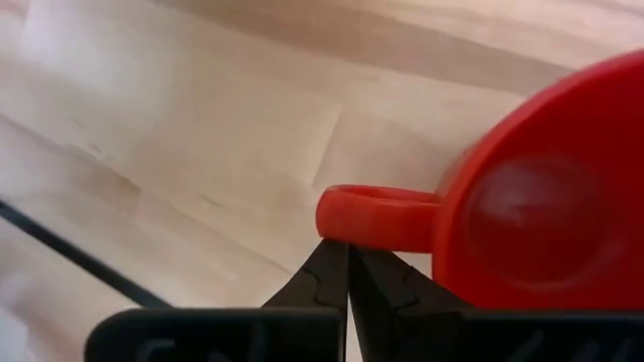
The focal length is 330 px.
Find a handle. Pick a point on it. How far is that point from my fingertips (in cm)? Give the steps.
Where the fingertips would meet: pixel (351, 239), depth ≈ 10.9 cm
Handle: pixel (378, 217), depth ≈ 9.0 cm
Forward = object depth - fingertip depth = 9.0 - 10.9 = -1.9 cm
Right of the fingertips ≈ 0.6 cm
Down from the fingertips ≈ -0.9 cm
Total distance = √(forward² + right² + down²) = √((-1.9)² + 0.6² + (-0.9)²) = 2.2 cm
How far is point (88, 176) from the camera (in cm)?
21.3
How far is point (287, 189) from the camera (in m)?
0.174
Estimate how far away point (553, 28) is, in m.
0.137
